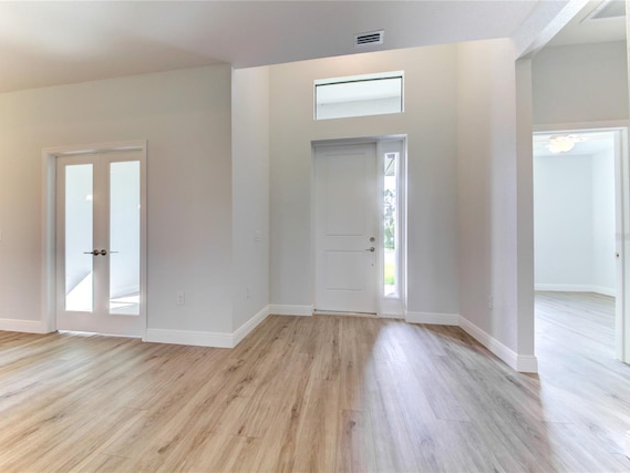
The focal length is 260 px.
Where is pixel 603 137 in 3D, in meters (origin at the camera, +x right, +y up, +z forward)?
(5.01, 1.72, 4.90)

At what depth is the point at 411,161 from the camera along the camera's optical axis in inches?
137

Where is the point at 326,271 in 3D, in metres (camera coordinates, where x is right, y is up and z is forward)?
(0.14, -0.52, 3.86)

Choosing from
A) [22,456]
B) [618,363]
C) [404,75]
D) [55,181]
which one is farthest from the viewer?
[404,75]

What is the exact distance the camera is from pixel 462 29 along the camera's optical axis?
7.12 ft

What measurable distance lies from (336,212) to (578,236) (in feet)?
17.5

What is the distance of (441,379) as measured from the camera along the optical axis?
2095 mm

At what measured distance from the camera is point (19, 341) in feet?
8.49

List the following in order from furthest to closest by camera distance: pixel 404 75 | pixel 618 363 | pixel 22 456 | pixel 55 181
pixel 404 75, pixel 55 181, pixel 618 363, pixel 22 456

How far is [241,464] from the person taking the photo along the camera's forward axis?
1235mm

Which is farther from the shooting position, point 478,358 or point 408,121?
point 408,121

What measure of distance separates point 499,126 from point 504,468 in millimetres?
2533

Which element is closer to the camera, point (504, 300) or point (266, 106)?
point (504, 300)

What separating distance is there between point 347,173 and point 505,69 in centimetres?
194

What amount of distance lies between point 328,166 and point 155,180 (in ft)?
7.36

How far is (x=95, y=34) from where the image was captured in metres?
2.07

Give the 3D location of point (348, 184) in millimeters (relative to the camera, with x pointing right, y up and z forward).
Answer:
(456, 746, 3808)

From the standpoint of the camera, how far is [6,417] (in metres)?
1.50

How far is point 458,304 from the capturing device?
11.1 ft

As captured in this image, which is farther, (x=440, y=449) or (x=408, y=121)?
(x=408, y=121)

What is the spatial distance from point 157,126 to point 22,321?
2792 millimetres

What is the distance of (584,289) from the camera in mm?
5534

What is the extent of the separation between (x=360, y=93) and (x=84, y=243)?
3.91m
